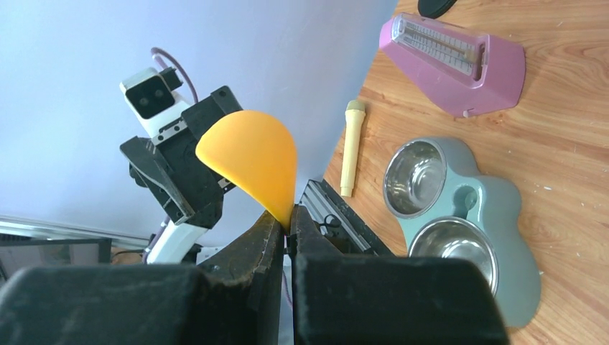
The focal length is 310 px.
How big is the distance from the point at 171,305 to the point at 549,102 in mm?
493

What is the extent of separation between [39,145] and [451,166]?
850mm

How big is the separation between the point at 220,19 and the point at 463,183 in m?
0.621

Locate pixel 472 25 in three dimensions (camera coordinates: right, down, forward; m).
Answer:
(0.295, -0.250, 0.526)

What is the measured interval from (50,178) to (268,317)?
0.881 m

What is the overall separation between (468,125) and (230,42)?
550 mm

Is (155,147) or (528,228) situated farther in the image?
(528,228)

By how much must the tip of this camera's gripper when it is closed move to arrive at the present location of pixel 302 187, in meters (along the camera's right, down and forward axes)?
(0.010, 0.034, 0.789)

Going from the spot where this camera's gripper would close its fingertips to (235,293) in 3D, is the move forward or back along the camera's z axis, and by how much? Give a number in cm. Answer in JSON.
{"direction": "back", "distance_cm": 10.3}

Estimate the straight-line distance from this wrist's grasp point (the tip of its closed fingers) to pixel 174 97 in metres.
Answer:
0.262

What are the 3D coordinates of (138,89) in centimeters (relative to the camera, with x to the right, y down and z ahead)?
(-17.1, -8.5, 32.1)

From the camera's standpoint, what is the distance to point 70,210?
766 mm

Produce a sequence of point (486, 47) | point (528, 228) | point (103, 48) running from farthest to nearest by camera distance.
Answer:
1. point (103, 48)
2. point (486, 47)
3. point (528, 228)

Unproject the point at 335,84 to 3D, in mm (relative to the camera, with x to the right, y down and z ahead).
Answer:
(92, -235, 842)

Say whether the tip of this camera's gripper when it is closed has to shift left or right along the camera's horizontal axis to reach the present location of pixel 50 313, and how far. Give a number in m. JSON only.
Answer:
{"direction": "left", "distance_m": 0.020}

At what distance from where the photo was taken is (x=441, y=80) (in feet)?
1.376

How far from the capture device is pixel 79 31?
63.8cm

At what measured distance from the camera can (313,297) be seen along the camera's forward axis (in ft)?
0.104

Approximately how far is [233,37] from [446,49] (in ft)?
1.655

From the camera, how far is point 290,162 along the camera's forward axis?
14.2 cm

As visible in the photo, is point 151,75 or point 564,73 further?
point 564,73

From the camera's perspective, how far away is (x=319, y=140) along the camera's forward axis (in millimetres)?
892

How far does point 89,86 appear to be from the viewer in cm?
67.9

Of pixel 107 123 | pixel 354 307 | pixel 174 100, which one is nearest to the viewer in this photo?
pixel 354 307

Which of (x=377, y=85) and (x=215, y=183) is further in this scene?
(x=377, y=85)

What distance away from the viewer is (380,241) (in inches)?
23.99

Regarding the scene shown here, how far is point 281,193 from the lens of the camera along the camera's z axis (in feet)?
0.428
